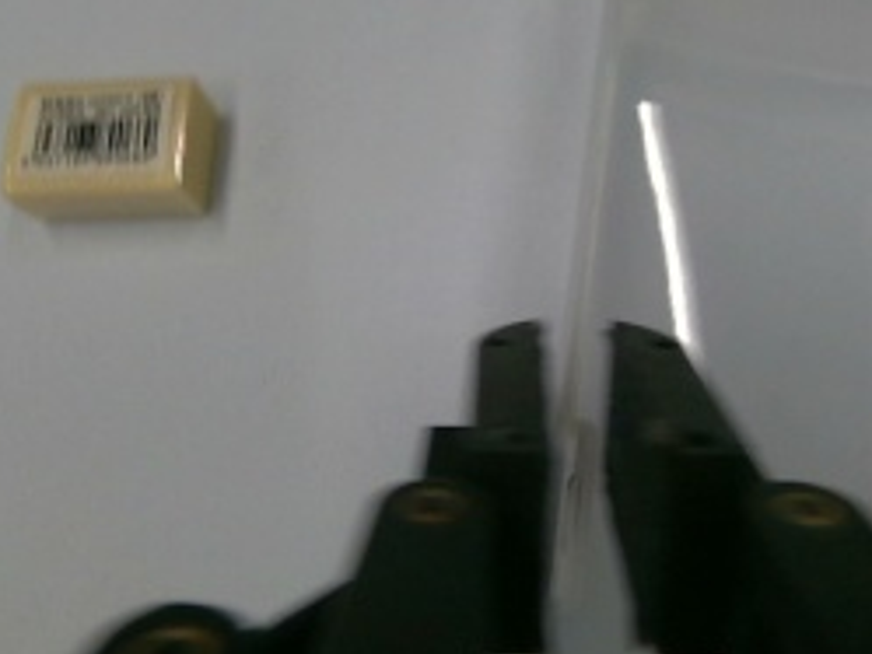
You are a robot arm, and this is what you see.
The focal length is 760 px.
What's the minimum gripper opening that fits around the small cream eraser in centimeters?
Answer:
2.4
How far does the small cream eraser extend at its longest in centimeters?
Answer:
3.5
